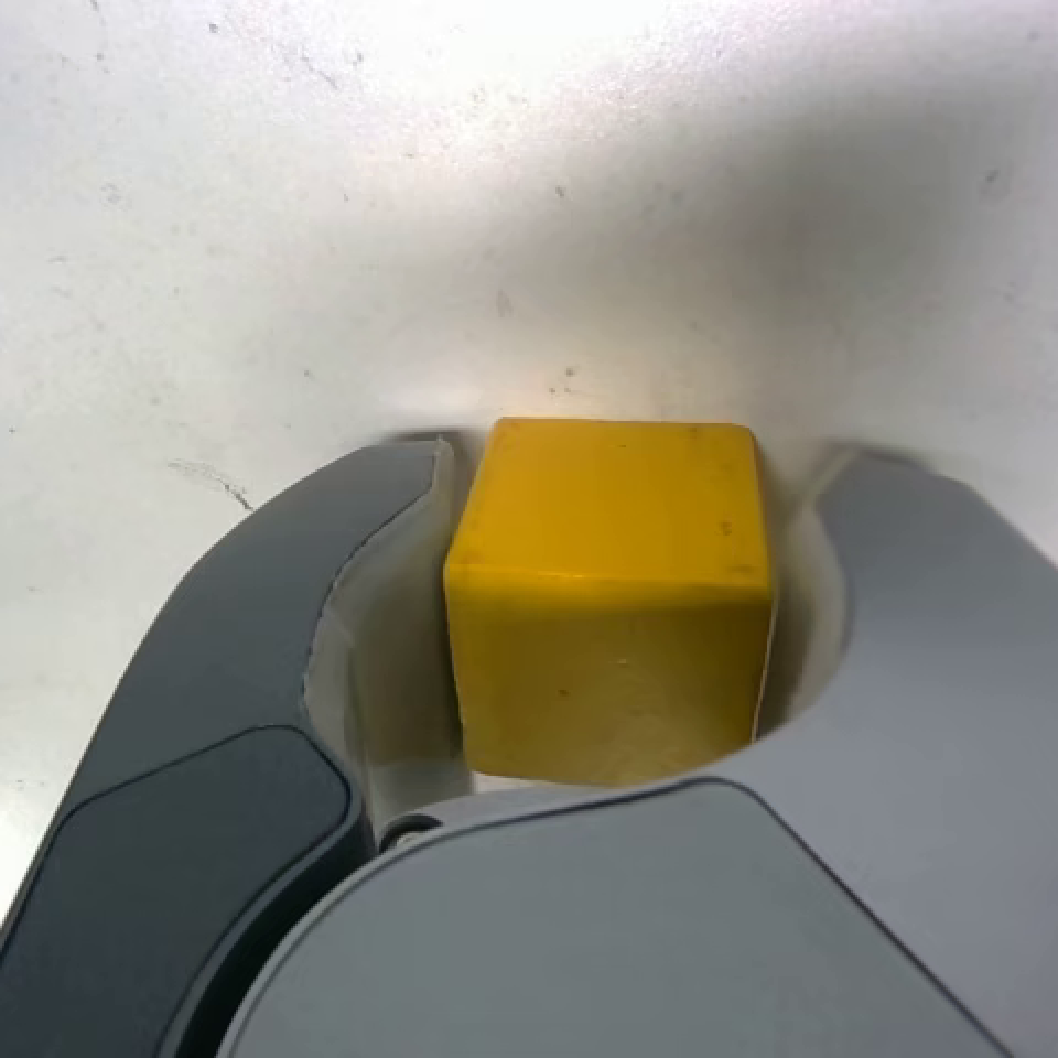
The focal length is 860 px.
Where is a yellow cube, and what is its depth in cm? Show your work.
Pixel: (611, 607)
Edges: (446, 602), (772, 602)
Apparent size = 772 - 446 = 326 px
Real size: about 3.9 cm
Distance from the camera = focal length * real size / apparent size = 860 * 3.9 / 326 = 10.3 cm
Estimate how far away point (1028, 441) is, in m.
0.124
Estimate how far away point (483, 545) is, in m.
0.112
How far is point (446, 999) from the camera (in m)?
0.052
